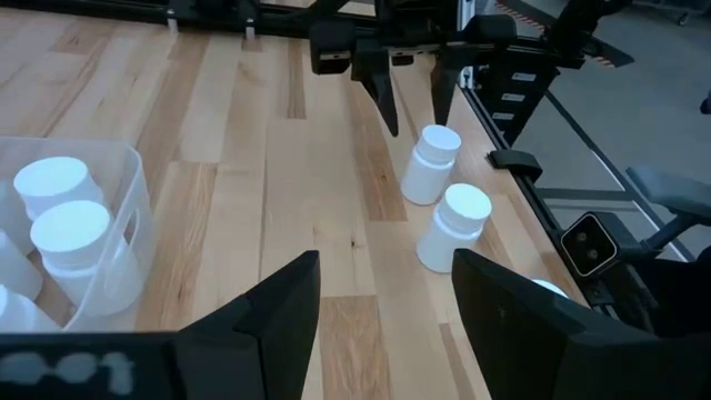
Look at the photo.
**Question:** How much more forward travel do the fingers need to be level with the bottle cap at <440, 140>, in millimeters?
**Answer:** 217 millimeters

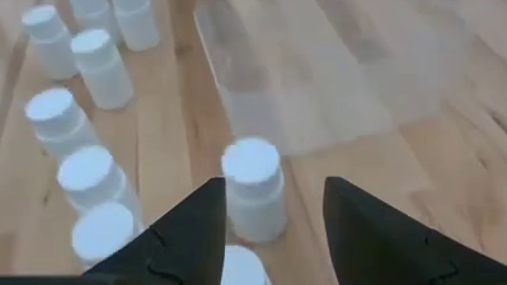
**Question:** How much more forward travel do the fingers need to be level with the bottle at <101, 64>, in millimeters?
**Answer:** 263 millimeters

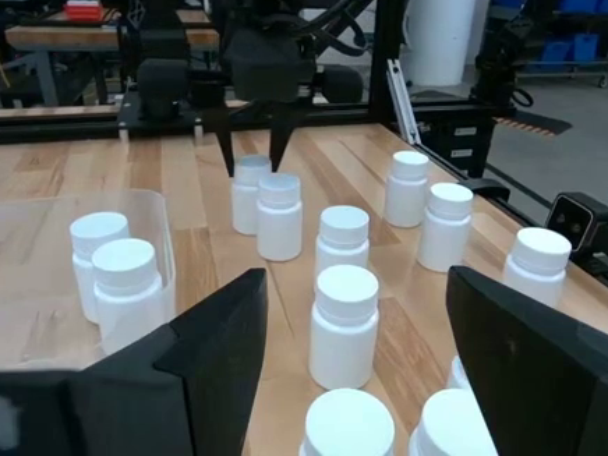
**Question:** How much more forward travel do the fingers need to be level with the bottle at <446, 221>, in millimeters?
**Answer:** 251 millimeters

